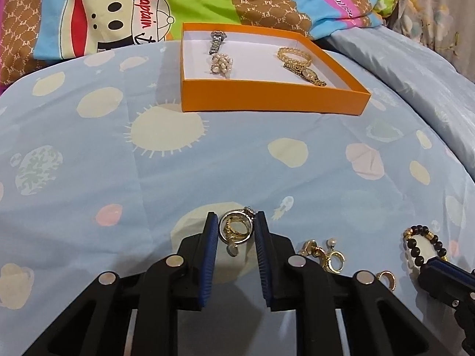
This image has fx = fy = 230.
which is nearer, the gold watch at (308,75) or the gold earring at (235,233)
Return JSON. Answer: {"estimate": "gold earring"}
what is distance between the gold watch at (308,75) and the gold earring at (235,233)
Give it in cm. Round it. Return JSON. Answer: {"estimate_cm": 23}
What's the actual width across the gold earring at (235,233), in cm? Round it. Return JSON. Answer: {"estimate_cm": 2}
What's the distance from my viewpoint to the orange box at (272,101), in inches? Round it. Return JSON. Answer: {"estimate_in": 8}
